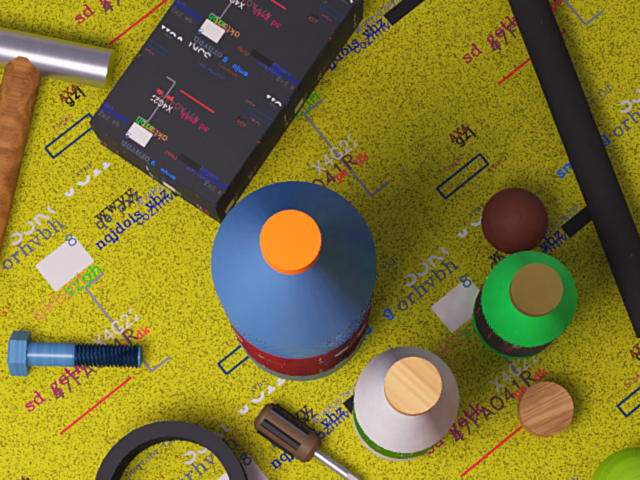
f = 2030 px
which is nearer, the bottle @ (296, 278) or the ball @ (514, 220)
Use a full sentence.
Between the bottle @ (296, 278) and the ball @ (514, 220), the one closer to the camera is the bottle.
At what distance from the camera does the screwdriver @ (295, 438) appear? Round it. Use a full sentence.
The range from the camera to the screwdriver @ (295, 438) is 1.3 m.
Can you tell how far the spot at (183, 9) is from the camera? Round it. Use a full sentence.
The depth of the spot at (183, 9) is 1.3 m.
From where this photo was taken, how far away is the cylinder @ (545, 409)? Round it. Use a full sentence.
The scene depth at the cylinder @ (545, 409) is 1.3 m.
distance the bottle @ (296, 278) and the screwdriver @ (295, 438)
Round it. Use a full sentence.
The segment joining the bottle @ (296, 278) and the screwdriver @ (295, 438) has a length of 0.3 m.
